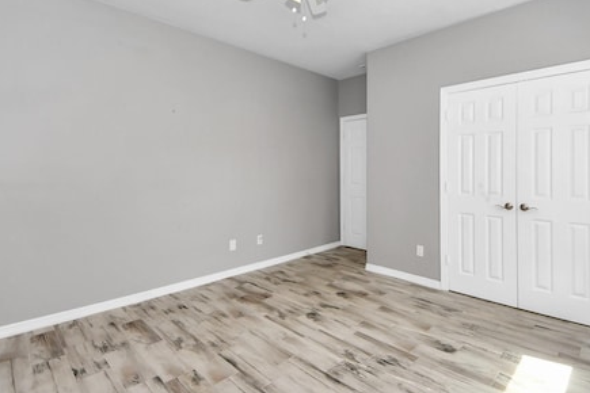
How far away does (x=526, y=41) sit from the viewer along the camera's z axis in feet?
8.78

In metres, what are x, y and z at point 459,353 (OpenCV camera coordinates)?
(1.16, 1.09, 2.30)

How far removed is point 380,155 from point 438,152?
748mm

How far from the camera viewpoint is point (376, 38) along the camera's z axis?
354 cm

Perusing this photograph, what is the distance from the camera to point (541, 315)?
276 cm

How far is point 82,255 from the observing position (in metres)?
3.17

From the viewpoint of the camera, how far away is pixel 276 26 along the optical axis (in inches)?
134

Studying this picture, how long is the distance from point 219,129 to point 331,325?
2.53 m

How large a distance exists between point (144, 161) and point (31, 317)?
1.57 metres

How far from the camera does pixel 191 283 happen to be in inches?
150

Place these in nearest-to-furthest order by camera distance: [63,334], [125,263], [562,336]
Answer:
[562,336] < [63,334] < [125,263]

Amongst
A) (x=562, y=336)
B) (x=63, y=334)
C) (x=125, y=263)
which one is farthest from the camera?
(x=125, y=263)

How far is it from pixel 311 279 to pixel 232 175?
5.19 feet

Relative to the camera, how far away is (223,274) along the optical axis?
13.4 ft

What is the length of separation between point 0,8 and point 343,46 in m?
3.14

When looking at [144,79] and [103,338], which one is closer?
[103,338]

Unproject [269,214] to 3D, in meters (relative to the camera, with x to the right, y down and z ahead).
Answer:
(-0.32, 0.22, 4.52)

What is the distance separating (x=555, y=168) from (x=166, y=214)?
3731 millimetres

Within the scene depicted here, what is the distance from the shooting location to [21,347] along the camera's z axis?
270cm

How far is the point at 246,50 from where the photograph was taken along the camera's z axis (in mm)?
4140

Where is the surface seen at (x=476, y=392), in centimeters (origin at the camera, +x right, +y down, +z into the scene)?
(106, 113, 191)

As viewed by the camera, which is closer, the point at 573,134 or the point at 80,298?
the point at 573,134
